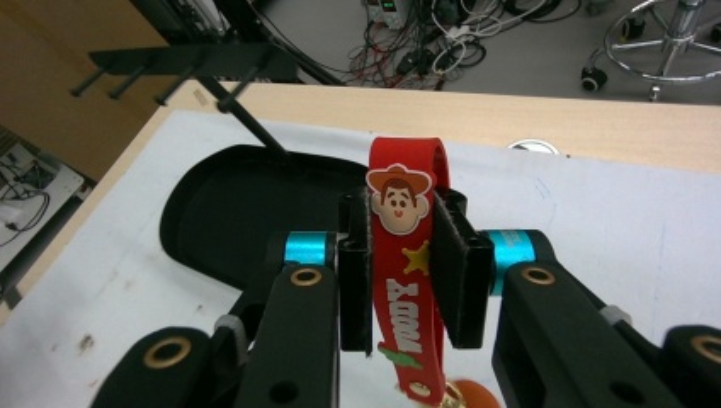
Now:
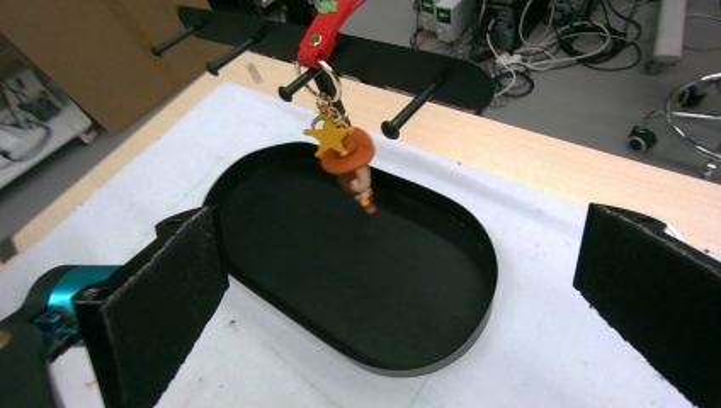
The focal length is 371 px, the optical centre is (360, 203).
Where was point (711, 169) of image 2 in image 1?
[656, 91]
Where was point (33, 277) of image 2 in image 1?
[35, 313]
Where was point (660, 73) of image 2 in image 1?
[602, 13]
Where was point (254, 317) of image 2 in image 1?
[216, 299]
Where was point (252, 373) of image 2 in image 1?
hidden
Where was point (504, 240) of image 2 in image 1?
hidden
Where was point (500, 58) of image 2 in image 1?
[449, 33]
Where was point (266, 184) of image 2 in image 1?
[215, 189]
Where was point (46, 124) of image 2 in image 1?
[44, 191]
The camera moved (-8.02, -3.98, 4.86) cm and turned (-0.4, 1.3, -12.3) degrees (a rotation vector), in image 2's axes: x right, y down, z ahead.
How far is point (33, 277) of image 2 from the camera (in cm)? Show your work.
In image 1: (35, 313)
Lens distortion: small
Corrected for the turn = (35, 313) rotated by (0.4, -1.3, 12.3) degrees = (4, 238)
Disparity in y = 238 - 277 = -39 px
Pixels from centre = 238 - 203 = 35 px
Depth = (focal length * move down - pixels from centre * move ahead) / disparity = (371 * (-3.98) - 35 * 4.86) / (-39) = (-1476.58 - 170.1) / (-39) = -1646.68 / (-39) = 42.2 cm
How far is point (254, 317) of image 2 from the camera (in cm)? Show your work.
In image 1: (216, 299)
Lens distortion: small
Corrected for the turn = (216, 299) rotated by (0.4, -1.3, 12.3) degrees = (189, 263)
Disparity in x = 189 - 254 = -65 px
Pixels from centre = 189 - 360 = -171 px
Depth = (focal length * move right - pixels from centre * move ahead) / disparity = (371 * (-8.02) - (-171) * 4.86) / (-65) = (-2975.42 - (-831.06)) / (-65) = -2144.36 / (-65) = 33.0 cm
